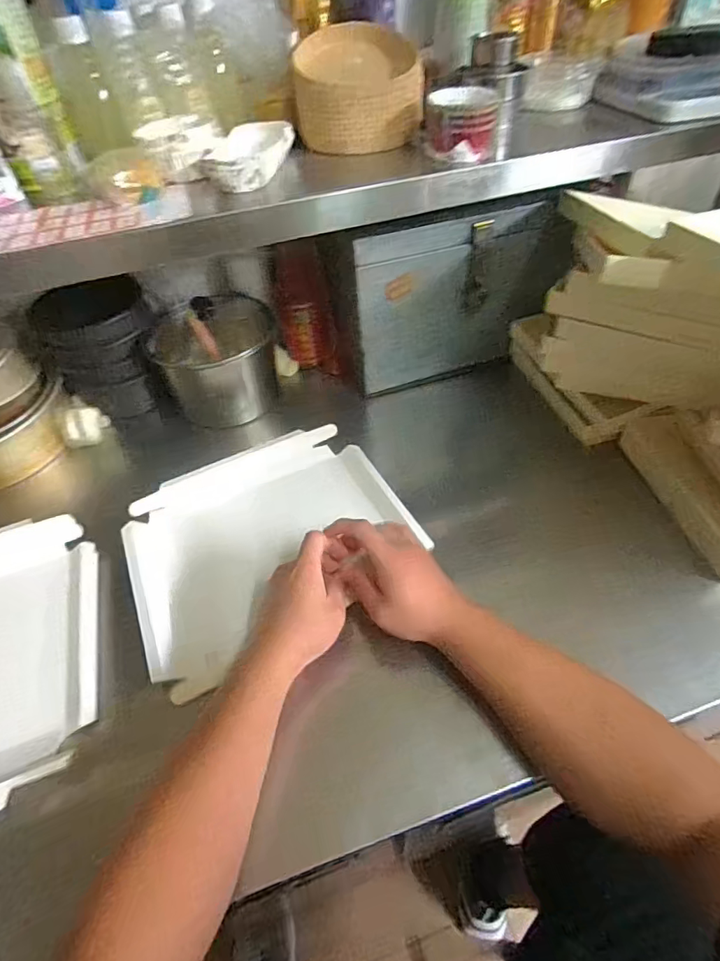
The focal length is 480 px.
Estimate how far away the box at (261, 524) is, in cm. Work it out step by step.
Edges: (148, 675), (409, 510)
Real span ≈ 38.2 cm
Span in the image = √((409 - 148)² + (675 - 510)²) = 309 px
Depth = focal length × real span / span in the image = 480 × 38.2 / 309 = 59.3 cm
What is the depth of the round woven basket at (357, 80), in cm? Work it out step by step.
Edges: (357, 21), (357, 155)
Real span ≈ 16.2 cm
Span in the image = 155 - 21 = 134 px
Depth = focal length × real span / span in the image = 480 × 16.2 / 134 = 58.0 cm
